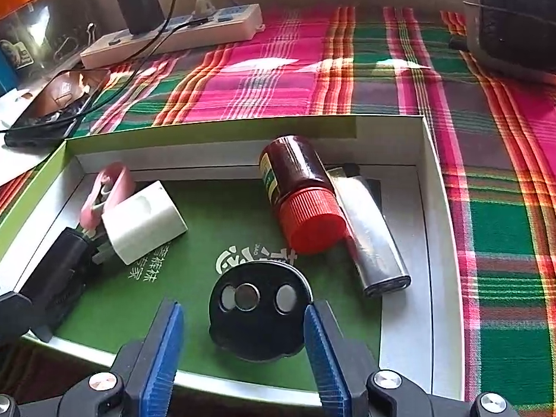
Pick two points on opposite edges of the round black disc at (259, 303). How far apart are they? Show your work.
Real span ≈ 4.0 cm
Opposite edges: (249, 361), (268, 260)
Apparent span = sqrt((268 - 249)^2 + (361 - 260)^2) = 103 px
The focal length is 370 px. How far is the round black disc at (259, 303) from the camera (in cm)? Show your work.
Depth = focal length * real span / apparent span = 370 * 4.0 / 103 = 14.4 cm
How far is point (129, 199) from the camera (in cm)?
20.1
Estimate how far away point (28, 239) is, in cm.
21.4
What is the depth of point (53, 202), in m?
0.24
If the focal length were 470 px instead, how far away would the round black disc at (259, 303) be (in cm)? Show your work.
Depth = focal length * real span / apparent span = 470 * 4.0 / 103 = 18.3 cm
